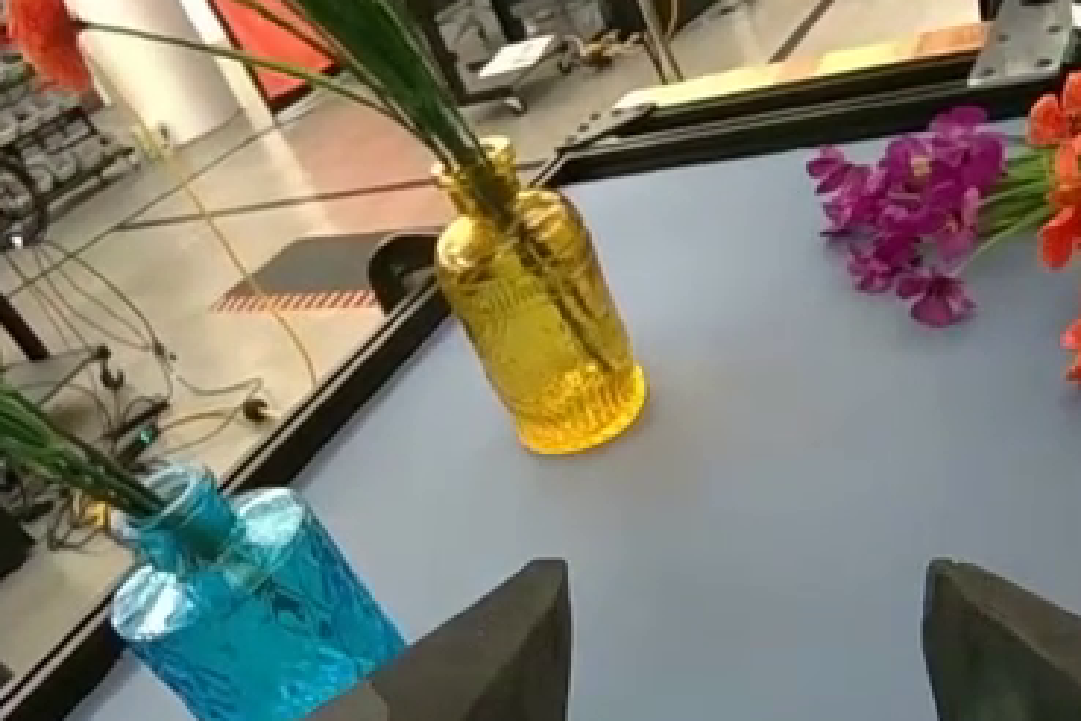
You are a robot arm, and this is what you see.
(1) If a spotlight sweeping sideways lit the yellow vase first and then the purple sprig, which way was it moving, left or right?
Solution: right
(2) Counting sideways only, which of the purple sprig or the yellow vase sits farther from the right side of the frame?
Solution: the yellow vase
